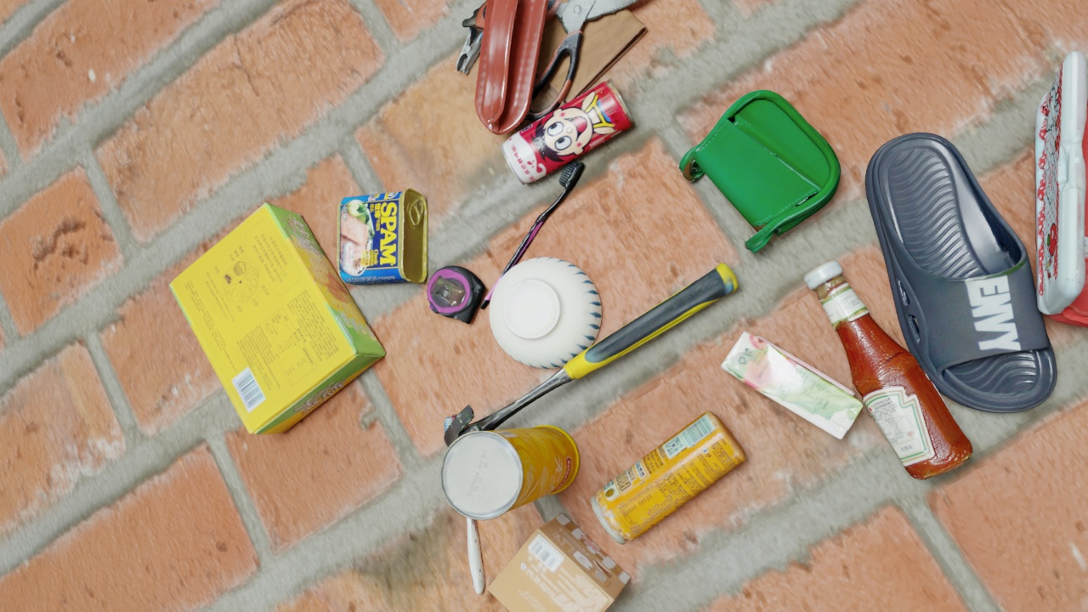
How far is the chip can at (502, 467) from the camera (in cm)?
70.4
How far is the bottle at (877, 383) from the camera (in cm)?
70.0
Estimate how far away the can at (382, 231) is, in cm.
85.5
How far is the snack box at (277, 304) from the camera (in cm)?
87.4
